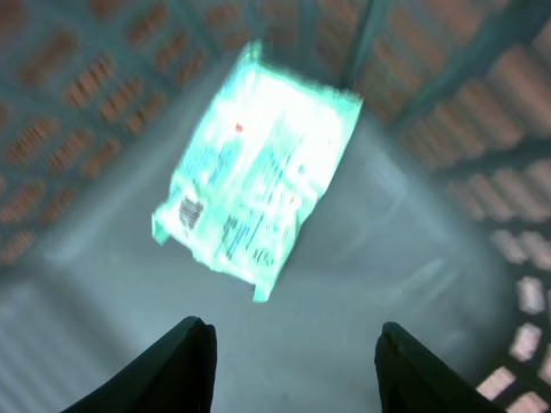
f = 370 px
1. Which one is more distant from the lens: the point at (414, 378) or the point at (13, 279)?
The point at (13, 279).
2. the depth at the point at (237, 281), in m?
0.233 metres.
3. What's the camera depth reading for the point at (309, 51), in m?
0.189 metres.
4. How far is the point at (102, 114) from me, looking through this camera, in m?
0.183 metres.
